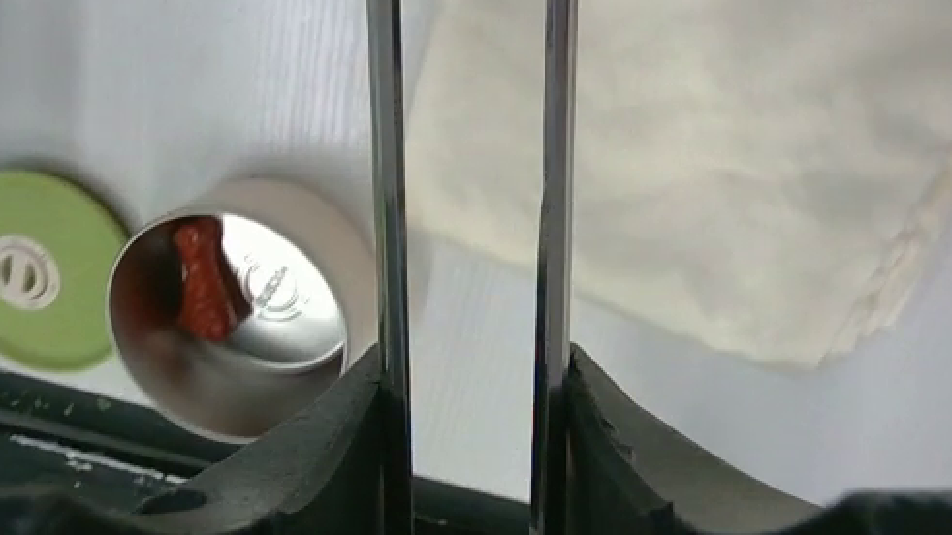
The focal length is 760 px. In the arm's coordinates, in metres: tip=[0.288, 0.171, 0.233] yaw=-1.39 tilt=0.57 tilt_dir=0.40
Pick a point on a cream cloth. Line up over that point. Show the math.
Cream cloth: pixel (805, 39)
Going straight down, the gripper lands at: (539, 155)
Gap right in the image ≈ 0.107 m
Gap up in the image ≈ 0.052 m
Image right, in the arm's axes = (cos(yaw), sin(yaw)) = (cos(-1.39), sin(-1.39)) = (0.180, -0.984)
Image up, in the arm's axes = (-sin(yaw), cos(yaw)) = (0.984, 0.180)
Move = gap right × image right + gap up × image up = 0.107 × (0.180, -0.984) + 0.052 × (0.984, 0.180) = (0.070, -0.096) m
Goal = tip + move = (0.288, 0.171) + (0.070, -0.096) = (0.358, 0.075) m
Distance to move = √(0.070² + (-0.096)²) = 0.119 m
Lined up before the move (within 0.02 m)? 0.119 ≥ 0.02, so no
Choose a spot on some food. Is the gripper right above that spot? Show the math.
Food: pixel (216, 307)
Going straight down, the gripper lands at: (539, 155)
Gap right in the image ≈ -0.161 m
Gap up in the image ≈ -0.080 m
Image right, in the arm's axes = (cos(yaw), sin(yaw)) = (cos(-1.39), sin(-1.39)) = (0.180, -0.984)
Image up, in the arm's axes = (-sin(yaw), cos(yaw)) = (0.984, 0.180)
Move = gap right × image right + gap up × image up = -0.161 × (0.180, -0.984) + (-0.080) × (0.984, 0.180) = (-0.108, 0.144) m
Goal = tip + move = (0.288, 0.171) + (-0.108, 0.144) = (0.180, 0.315) m
Distance to move = √((-0.108)² + 0.144²) = 0.180 m
Lined up (within 0.02 m)? 0.180 ≥ 0.02, so no
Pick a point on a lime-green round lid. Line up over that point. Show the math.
Lime-green round lid: pixel (26, 245)
Going straight down, the gripper lands at: (539, 155)
Gap right in the image ≈ -0.271 m
Gap up in the image ≈ -0.056 m
Image right, in the arm's axes = (cos(yaw), sin(yaw)) = (cos(-1.39), sin(-1.39)) = (0.180, -0.984)
Image up, in the arm's axes = (-sin(yaw), cos(yaw)) = (0.984, 0.180)
Move = gap right × image right + gap up × image up = -0.271 × (0.180, -0.984) + (-0.056) × (0.984, 0.180) = (-0.104, 0.257) m
Goal = tip + move = (0.288, 0.171) + (-0.104, 0.257) = (0.184, 0.428) m
Distance to move = √((-0.104)² + 0.257²) = 0.277 m
Lined up before the move (within 0.02 m)? 0.277 ≥ 0.02, so no
